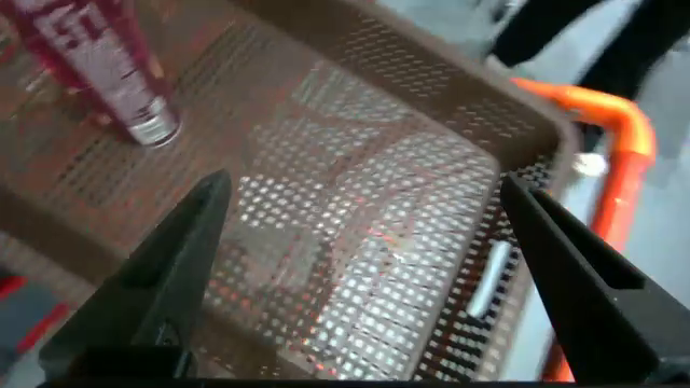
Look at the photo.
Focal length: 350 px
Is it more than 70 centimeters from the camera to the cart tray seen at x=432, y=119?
no
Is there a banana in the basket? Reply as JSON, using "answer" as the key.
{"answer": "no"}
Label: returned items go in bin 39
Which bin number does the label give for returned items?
Returned items go in bin 39.
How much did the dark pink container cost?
I can't tell its price from the photo.
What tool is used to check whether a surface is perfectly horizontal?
A spirit level
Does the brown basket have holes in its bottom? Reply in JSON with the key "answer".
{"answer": "yes"}
